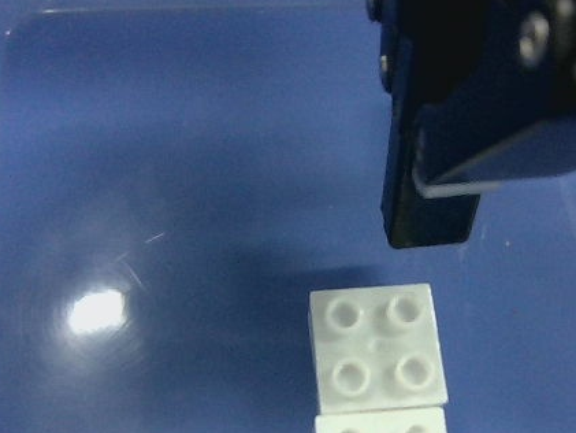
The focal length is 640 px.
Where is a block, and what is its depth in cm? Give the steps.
Position in the image: (372, 333)
Endpoints: (314, 353), (438, 343)
Size in the image = sqrt((438 - 314)^2 + (353 - 343)^2) = 124 px
True size: about 3.1 cm
Depth = focal length * true size / size in the image = 640 * 3.1 / 124 = 16.0 cm
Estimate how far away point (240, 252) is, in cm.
18.8
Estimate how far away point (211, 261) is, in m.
0.19
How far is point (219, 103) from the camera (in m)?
0.20
